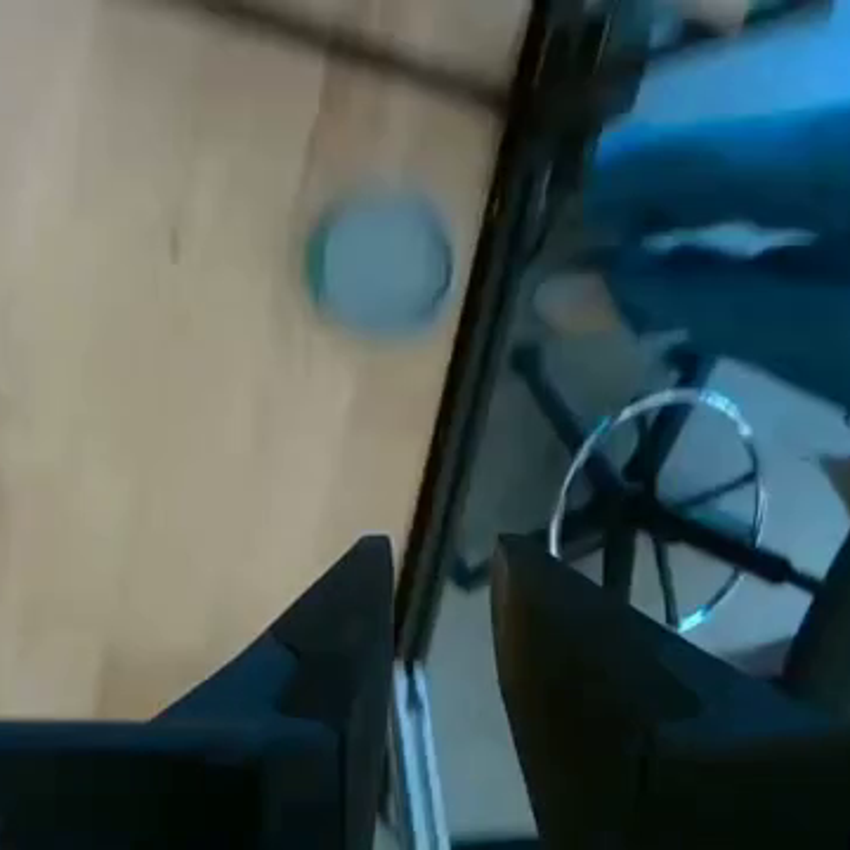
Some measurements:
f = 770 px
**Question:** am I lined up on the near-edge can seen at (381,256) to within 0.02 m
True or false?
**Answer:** true

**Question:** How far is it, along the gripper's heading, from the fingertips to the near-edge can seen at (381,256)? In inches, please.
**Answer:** 11.1

